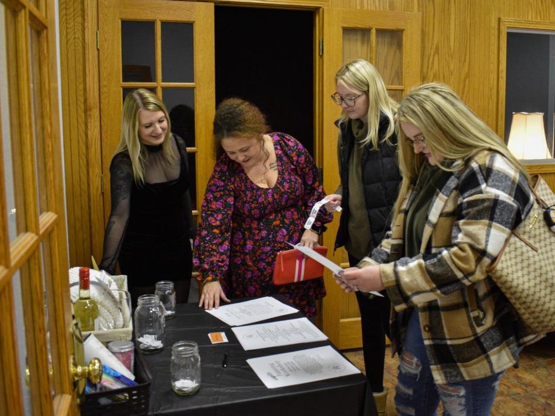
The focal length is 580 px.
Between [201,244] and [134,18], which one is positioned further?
[134,18]

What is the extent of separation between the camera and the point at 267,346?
5.79 ft

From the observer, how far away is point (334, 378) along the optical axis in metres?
1.55

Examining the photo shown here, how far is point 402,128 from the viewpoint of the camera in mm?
1678

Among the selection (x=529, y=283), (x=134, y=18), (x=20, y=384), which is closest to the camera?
(x=20, y=384)

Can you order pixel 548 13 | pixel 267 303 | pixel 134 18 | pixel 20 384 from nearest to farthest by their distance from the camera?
pixel 20 384 < pixel 267 303 < pixel 134 18 < pixel 548 13

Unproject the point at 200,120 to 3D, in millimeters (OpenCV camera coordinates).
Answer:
(-446, -505, 3322)

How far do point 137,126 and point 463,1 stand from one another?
2.45 metres

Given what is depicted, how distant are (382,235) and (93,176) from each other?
1.63 metres

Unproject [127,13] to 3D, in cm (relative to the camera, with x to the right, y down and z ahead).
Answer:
(-81, -105, 313)

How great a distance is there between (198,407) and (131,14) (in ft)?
7.83

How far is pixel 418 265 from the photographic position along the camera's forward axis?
1.56 meters

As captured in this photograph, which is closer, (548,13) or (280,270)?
(280,270)

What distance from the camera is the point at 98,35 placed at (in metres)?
3.09

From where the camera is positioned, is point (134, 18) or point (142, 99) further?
point (134, 18)

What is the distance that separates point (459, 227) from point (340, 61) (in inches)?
87.2

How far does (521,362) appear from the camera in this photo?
347cm

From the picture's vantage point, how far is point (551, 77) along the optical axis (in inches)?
176

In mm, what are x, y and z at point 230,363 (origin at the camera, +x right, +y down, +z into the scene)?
(-133, 446, 1649)

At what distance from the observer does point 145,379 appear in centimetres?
141

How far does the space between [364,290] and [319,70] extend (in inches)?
84.8

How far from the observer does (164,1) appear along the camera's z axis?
318 centimetres

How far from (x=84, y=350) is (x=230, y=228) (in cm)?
110
